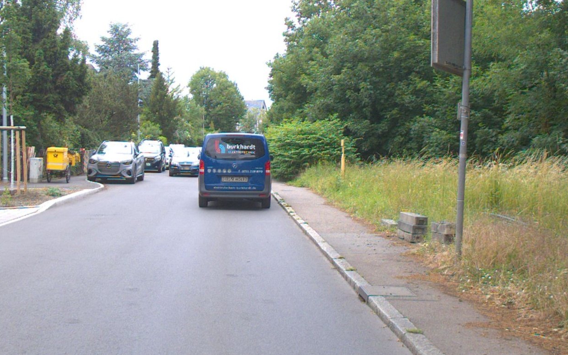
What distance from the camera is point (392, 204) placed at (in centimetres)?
1554

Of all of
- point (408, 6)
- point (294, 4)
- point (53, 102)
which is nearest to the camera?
point (53, 102)

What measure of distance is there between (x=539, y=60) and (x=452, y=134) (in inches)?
250

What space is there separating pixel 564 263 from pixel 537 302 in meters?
0.49

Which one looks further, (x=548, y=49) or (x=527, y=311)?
(x=548, y=49)

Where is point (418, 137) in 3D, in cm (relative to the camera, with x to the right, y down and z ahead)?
(580, -165, 3265)

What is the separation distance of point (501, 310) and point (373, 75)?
93.2ft

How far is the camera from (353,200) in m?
18.3

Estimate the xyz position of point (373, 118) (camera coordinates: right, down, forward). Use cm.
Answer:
(433, -275, 3631)

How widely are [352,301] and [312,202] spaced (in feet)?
42.7

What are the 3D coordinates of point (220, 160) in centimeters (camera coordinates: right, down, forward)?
(-155, -41, 1807)

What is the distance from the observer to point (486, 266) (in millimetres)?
8634

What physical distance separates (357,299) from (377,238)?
15.4 ft

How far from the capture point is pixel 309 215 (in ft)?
55.1

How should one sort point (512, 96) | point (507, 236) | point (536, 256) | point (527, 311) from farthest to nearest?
point (512, 96) → point (507, 236) → point (536, 256) → point (527, 311)

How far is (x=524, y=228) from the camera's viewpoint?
8935 millimetres

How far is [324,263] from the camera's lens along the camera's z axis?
10171 millimetres

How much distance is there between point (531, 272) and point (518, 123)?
751 inches

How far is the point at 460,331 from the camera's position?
621cm

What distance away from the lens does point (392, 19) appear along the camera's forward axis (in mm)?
32899

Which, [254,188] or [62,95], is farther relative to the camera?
[62,95]

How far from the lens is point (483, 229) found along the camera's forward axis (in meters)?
9.37

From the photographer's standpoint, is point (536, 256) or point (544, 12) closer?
point (536, 256)
